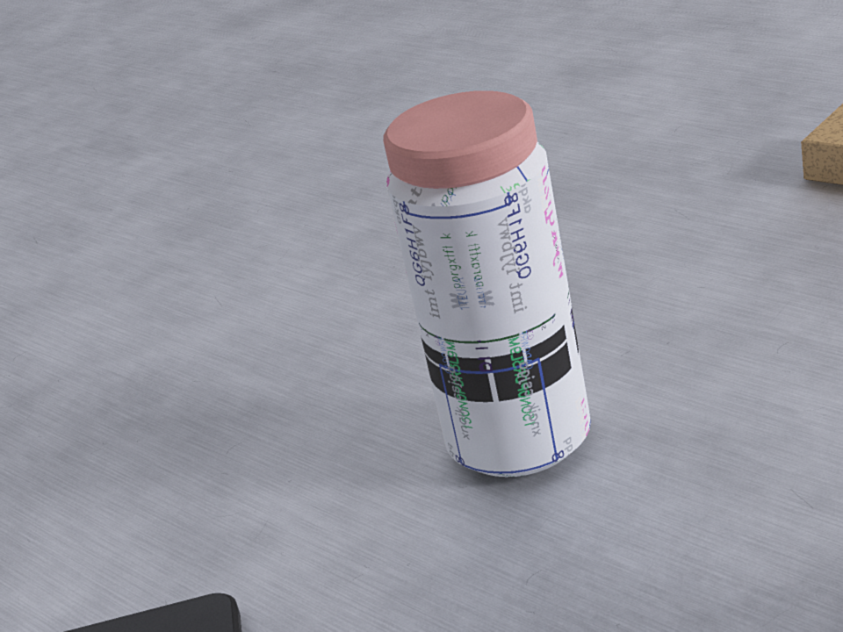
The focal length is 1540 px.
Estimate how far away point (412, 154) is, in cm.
55.5
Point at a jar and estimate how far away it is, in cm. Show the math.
Location: (488, 281)
Opposite edges: (453, 94), (517, 476)
Apparent span = √((517 − 453)² + (476 − 94)²) = 387 px
True span ≈ 15.4 cm
Depth = focal length × true span / apparent span = 1540 × 15.4 / 387 = 61.3 cm
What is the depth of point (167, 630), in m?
0.569
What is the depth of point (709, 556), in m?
0.559
